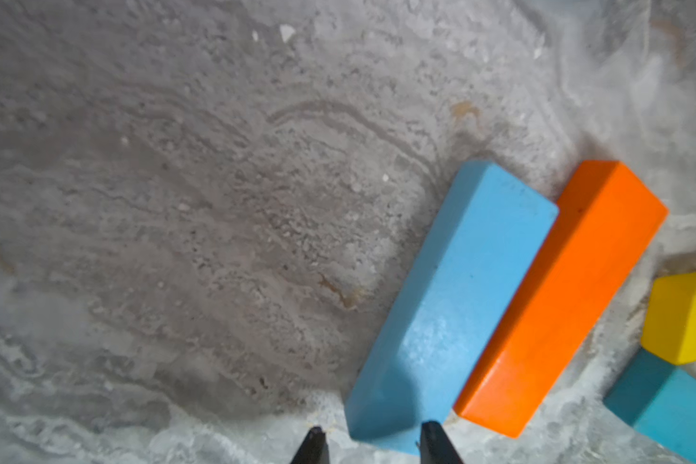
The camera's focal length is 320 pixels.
Give me the width of the blue block near (494, 218), please.
A. 0.3 inches B. 2.5 inches C. 1.2 inches D. 0.5 inches
C.
What would the blue block near (494, 218) measure tip to tip?
A. 6.5 inches B. 25.7 inches C. 3.3 inches D. 12.9 inches
C.
